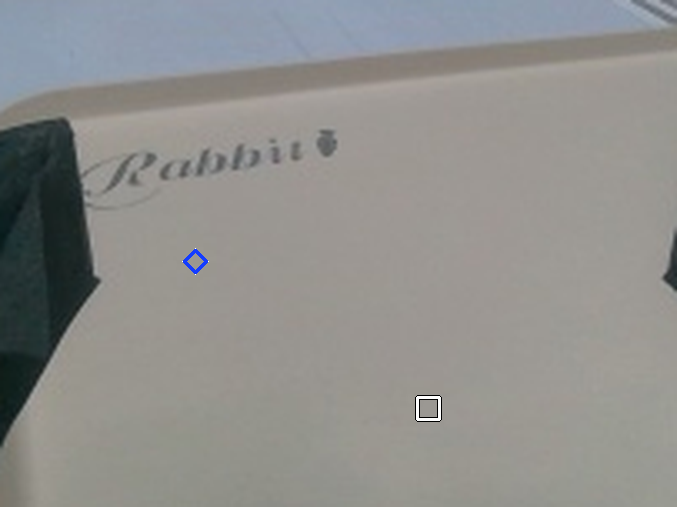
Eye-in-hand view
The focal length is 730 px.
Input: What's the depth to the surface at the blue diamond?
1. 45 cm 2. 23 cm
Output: 2
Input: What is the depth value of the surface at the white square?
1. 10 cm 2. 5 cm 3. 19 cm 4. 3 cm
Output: 3
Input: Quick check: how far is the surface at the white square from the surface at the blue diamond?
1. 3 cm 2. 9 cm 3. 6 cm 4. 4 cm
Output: 2
